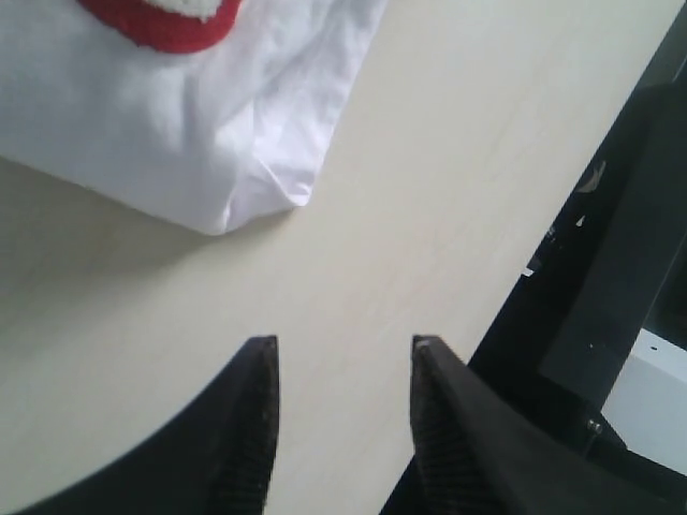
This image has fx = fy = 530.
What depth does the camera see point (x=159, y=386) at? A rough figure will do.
0.21 metres.

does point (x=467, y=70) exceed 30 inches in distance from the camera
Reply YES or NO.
NO

